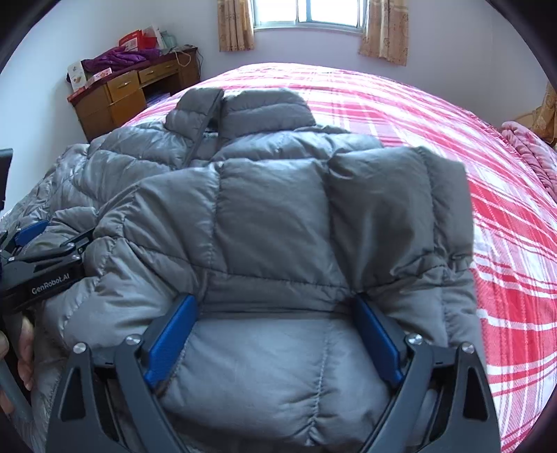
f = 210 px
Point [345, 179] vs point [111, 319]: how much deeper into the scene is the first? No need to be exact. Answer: 4 cm.
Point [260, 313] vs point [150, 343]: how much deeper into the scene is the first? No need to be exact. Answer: 3 cm.
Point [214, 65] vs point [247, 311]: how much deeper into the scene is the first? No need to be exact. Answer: 144 cm.
